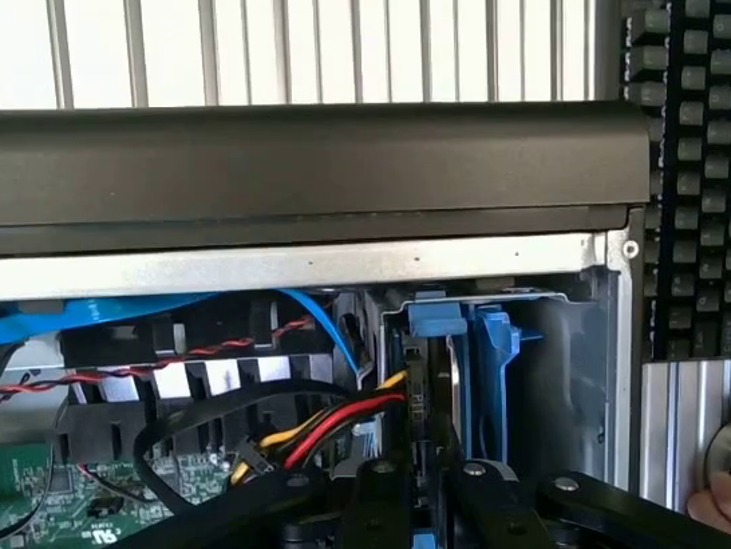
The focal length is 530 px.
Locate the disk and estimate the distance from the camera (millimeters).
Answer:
(434,390), 167 millimeters

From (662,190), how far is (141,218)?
0.276m

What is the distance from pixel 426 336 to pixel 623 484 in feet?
0.247

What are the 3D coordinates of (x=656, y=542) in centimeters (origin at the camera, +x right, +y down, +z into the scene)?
(4.7, 4.3, 8.2)

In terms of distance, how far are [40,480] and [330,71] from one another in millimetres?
281

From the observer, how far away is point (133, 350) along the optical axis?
20.5 cm

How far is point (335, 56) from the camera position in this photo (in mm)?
305

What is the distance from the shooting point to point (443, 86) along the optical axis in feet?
1.024

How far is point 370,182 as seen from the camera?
0.453ft

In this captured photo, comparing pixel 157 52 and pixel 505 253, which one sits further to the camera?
pixel 157 52

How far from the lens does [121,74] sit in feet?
0.970

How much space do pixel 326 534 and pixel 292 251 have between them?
70 millimetres

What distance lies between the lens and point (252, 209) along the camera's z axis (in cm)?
13.6

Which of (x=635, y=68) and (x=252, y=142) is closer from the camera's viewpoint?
(x=252, y=142)

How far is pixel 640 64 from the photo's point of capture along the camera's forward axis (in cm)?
28.4

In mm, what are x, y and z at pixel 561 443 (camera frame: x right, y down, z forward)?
(74, 64, 196)

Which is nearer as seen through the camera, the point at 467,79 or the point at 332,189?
the point at 332,189

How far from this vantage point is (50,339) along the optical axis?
20.4 centimetres
